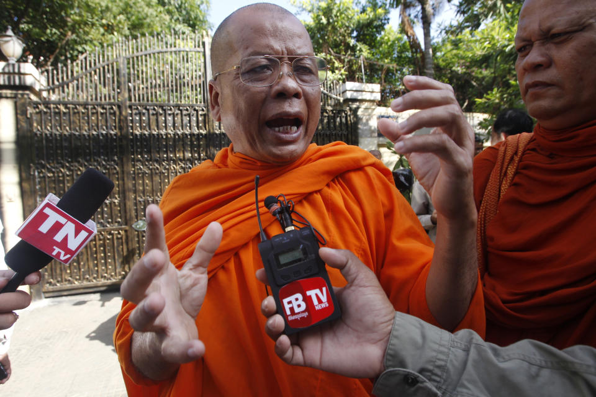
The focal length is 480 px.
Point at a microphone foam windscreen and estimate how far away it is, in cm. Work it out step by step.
Pixel: (71, 205)
Edges: (14, 270), (105, 175)
Size in the image = sqrt((105 - 14)**2 + (270 - 175)**2) = 132 px
Real size ~ 13.9 cm
Distance = focal length * real size / size in the image = 480 * 13.9 / 132 = 50.5 cm
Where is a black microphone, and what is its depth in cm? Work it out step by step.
Pixel: (279, 212)
Edges: (267, 196), (292, 229)
Size in the image = sqrt((292 - 267)**2 + (229 - 196)**2) = 41 px
Real size ~ 4.2 cm
Distance = focal length * real size / size in the image = 480 * 4.2 / 41 = 49.2 cm
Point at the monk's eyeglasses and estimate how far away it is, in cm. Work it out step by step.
Pixel: (274, 72)
Edges: (213, 76), (326, 70)
Size in the image = sqrt((326 - 213)**2 + (76 - 70)**2) = 113 px
Real size ~ 14.0 cm
Distance = focal length * real size / size in the image = 480 * 14.0 / 113 = 59.5 cm
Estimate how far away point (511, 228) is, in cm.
54.3
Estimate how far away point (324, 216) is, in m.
0.56
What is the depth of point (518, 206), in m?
0.55
